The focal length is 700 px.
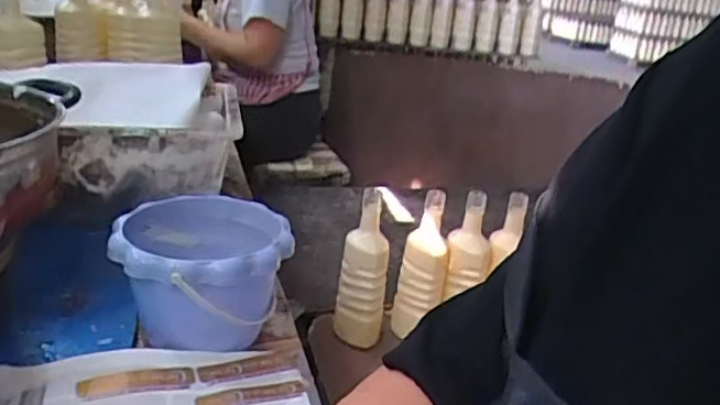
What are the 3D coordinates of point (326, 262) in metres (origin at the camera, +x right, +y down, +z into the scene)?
(-0.070, 0.125, 1.462)

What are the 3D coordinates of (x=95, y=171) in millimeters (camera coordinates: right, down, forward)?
(-309, -37, 817)

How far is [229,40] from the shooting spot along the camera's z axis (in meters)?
2.449

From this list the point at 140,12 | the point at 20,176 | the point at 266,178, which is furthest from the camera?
the point at 266,178

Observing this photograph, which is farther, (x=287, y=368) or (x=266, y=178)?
(x=266, y=178)

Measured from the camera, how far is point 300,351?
2.148 feet

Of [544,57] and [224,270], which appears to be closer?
[224,270]

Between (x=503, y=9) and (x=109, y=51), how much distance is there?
5.240 ft

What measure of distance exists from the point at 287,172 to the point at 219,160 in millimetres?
1342

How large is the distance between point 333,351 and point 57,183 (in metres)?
0.565

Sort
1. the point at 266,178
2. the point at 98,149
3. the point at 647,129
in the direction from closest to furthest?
the point at 647,129, the point at 98,149, the point at 266,178

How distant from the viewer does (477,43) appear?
2839 mm

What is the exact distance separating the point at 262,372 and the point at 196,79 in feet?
2.274

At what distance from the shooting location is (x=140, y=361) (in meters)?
0.583

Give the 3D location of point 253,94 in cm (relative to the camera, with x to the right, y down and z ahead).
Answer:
(-33.2, -33.9, 218.7)

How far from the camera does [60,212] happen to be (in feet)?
2.759

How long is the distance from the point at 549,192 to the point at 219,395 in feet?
1.219

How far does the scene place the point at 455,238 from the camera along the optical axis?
1.176 metres

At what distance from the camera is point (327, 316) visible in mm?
1224

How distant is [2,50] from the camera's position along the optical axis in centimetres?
128.9

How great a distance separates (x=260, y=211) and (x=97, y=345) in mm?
191

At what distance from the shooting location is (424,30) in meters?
2.853

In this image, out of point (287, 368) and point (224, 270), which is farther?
point (287, 368)
